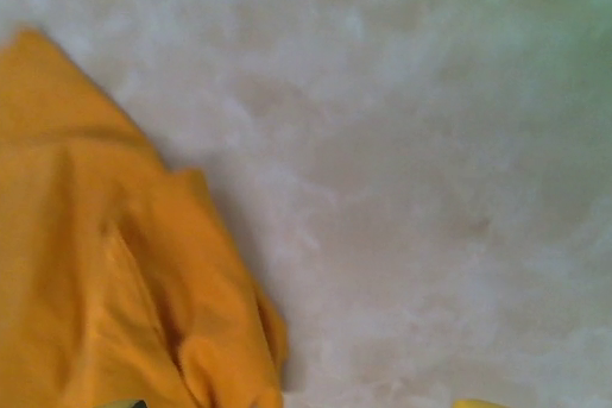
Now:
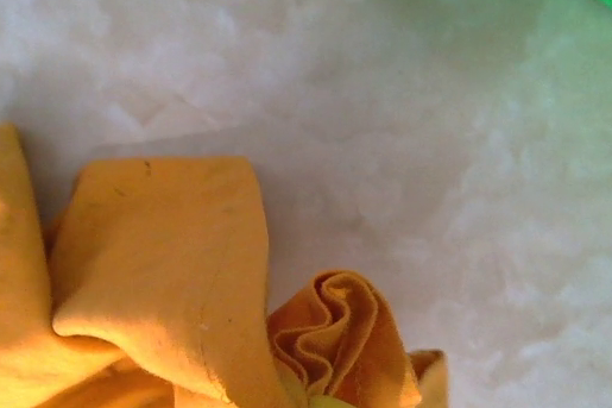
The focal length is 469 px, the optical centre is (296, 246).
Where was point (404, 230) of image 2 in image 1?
[541, 237]
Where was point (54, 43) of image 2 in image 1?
[184, 41]
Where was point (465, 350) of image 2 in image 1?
out of view
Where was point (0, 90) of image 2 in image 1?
[126, 82]
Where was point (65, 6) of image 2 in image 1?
[201, 11]
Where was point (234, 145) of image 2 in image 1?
[348, 137]
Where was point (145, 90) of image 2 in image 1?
[263, 83]
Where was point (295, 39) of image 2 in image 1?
[425, 37]
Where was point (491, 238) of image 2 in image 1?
out of view
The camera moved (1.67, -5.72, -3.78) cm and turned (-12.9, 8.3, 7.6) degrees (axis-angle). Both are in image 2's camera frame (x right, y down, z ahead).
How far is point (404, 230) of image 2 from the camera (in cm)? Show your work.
Same point in image 1: (541, 237)
Lens distortion: small
With the camera's turn undone = (541, 237) rotated by (12.9, -8.3, -7.6) degrees = (457, 106)
Disparity in y = 106 − 230 = -124 px
Pixels from centre = 106 − 246 = -140 px
Depth = (focal length × move down − pixels from centre × move ahead) / disparity = (469 × (-5.72) − (-140) × (-3.78)) / (-124) = (-2682.68 − 529.2) / (-124) = -3211.88 / (-124) = 25.9 cm
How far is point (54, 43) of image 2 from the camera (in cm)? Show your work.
Same point in image 1: (184, 41)
Lens distortion: small
With the camera's turn undone = (184, 41) rotated by (12.9, -8.3, -7.6) degrees = (47, -92)
Disparity in y = -92 − 43 = -135 px
Pixels from centre = -92 − 246 = -338 px
Depth = (focal length × move down − pixels from centre × move ahead) / disparity = (469 × (-5.72) − (-338) × (-3.78)) / (-135) = (-2682.68 − 1277.64) / (-135) = -3960.32 / (-135) = 29.3 cm
